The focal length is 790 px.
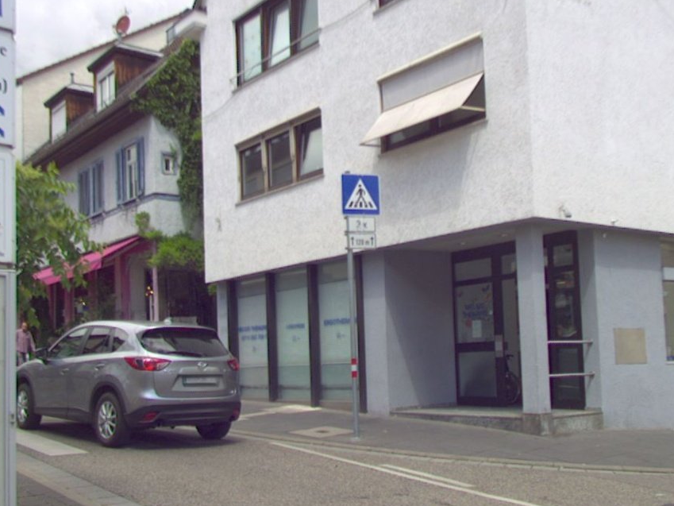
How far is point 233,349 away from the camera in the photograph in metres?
10.2

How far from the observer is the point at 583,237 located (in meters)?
12.2

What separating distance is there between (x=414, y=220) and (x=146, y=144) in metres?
10.4

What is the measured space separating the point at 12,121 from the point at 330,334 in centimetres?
991

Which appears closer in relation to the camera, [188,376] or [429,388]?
[188,376]

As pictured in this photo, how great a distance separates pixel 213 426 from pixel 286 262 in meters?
5.42

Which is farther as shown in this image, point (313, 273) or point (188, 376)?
point (313, 273)

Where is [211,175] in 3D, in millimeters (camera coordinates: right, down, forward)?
(-2776, -1652, 17600)

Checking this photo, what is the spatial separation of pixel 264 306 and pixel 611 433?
7.70m

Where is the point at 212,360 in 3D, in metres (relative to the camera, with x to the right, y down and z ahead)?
(-1.58, 1.31, 9.85)

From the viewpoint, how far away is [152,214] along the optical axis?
20.4 meters

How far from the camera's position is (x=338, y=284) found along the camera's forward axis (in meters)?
14.6

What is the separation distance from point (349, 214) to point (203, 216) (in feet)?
16.5

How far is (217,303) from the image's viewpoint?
21.2 meters

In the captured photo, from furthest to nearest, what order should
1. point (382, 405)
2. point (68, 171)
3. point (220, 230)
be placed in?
1. point (220, 230)
2. point (382, 405)
3. point (68, 171)

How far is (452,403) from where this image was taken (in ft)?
42.3

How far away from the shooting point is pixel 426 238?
13.9 m

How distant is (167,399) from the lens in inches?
368

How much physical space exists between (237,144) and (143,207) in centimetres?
465

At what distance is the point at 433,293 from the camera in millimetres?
14259

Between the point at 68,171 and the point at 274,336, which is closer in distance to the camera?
the point at 68,171

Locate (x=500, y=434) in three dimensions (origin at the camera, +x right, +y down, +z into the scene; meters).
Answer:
(2.17, 2.35, 10.44)

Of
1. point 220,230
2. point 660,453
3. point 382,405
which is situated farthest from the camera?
point 220,230
